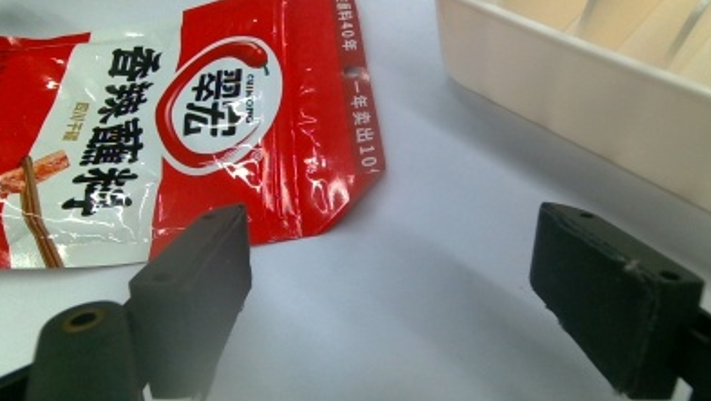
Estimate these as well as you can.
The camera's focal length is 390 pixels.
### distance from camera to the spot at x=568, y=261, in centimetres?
8.2 centimetres

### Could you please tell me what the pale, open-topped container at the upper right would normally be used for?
Holding or storing things.

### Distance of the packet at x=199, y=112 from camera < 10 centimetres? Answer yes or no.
No

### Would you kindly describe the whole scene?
A shiny red and white packet with Chinese lettering lies on a pale, smooth surface at the upper left. Part of a cream-coloured container can be seen at the upper right. Two dark gripper fingers reach in from the lower left and right, with nothing held between them.

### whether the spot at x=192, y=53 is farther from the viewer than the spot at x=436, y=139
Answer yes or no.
Yes

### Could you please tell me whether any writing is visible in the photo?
Yes, there is writing.

